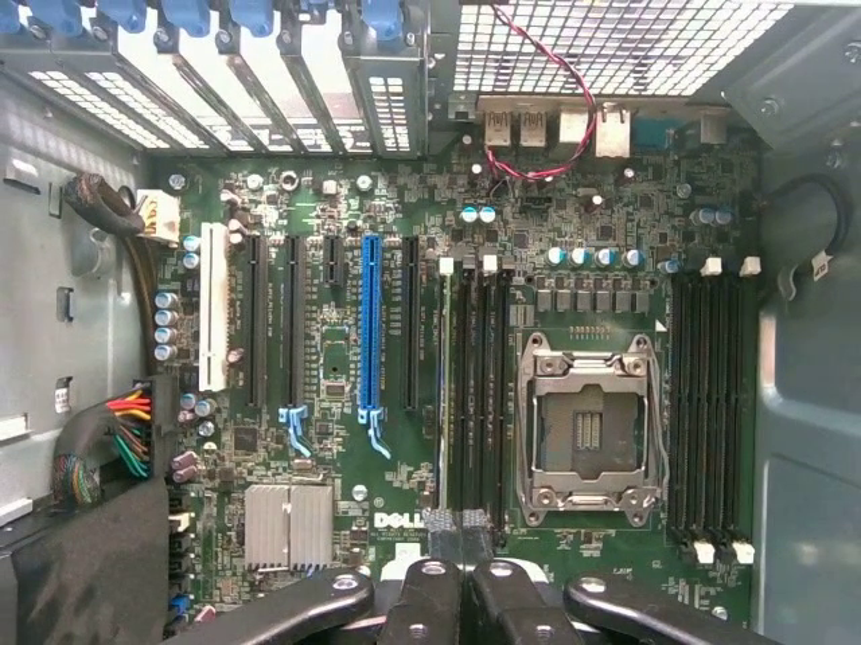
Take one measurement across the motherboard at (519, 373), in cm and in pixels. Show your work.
Actual span ≈ 31.7 cm
Endpoints: (161, 367), (754, 377)
Apparent span = √((754 - 161)² + (377 - 367)²) = 593 px
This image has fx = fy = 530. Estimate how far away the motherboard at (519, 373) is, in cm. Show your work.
Depth = focal length · actual span / apparent span = 530 · 31.7 / 593 = 28.3 cm
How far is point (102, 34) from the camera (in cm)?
17.1
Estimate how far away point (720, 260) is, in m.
0.263
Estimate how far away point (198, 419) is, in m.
0.282
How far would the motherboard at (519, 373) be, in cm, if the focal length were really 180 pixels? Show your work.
Depth = focal length · actual span / apparent span = 180 · 31.7 / 593 = 9.6 cm
